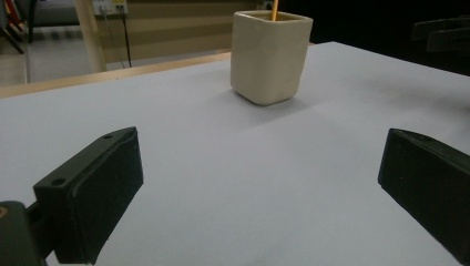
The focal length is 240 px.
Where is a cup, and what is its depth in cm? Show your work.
Location: (271, 54)
Opposite edges: (266, 104), (273, 21)
Span in pixels = √((273 − 266)² + (104 − 21)²) = 83 px
Real span ≈ 10.1 cm
Depth = focal length × real span / span in pixels = 240 × 10.1 / 83 = 29.2 cm
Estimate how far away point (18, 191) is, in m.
0.186
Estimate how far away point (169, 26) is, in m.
1.528
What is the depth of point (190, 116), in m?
0.295
